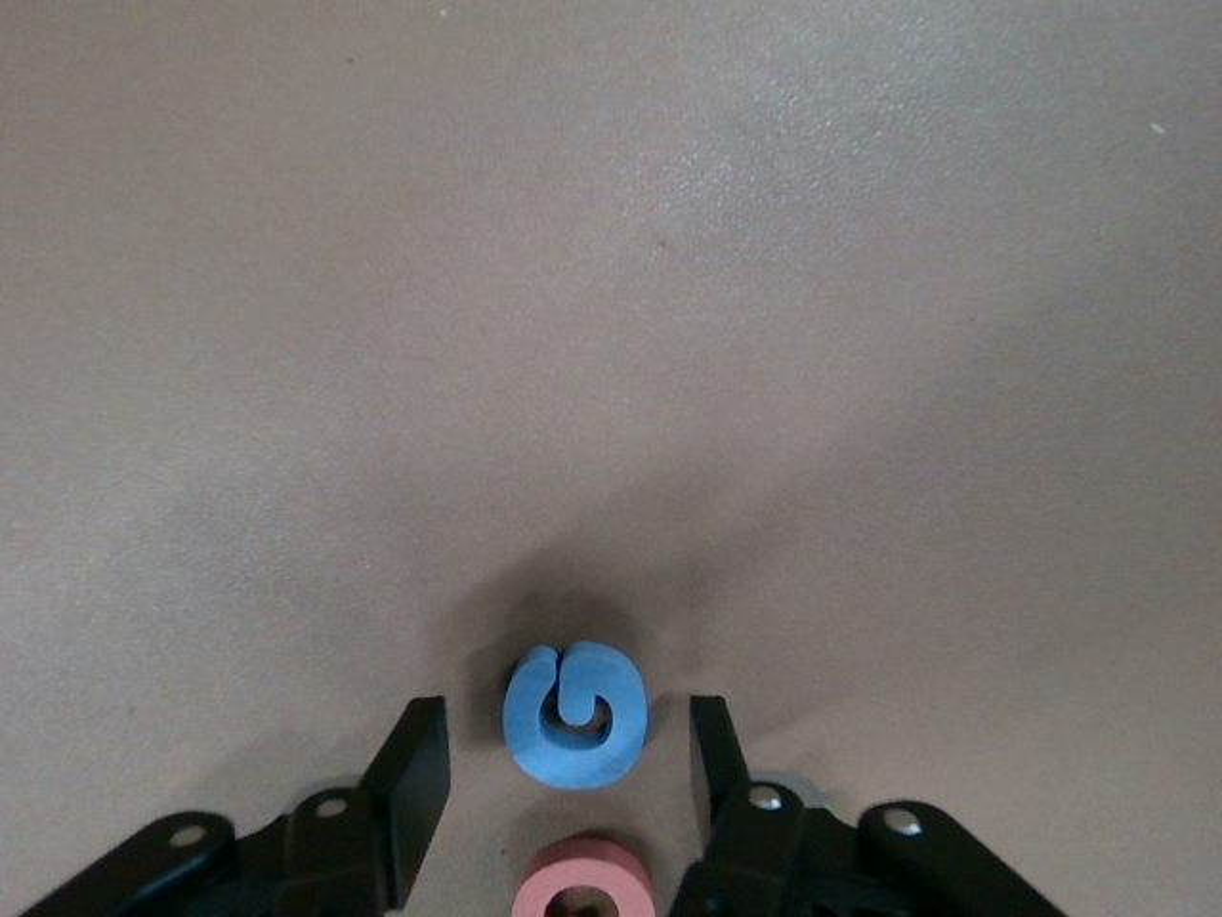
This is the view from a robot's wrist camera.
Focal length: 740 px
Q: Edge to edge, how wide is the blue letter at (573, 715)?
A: Somewhere near 3.2cm.
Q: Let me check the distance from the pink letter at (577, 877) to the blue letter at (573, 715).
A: roughly 3.7cm
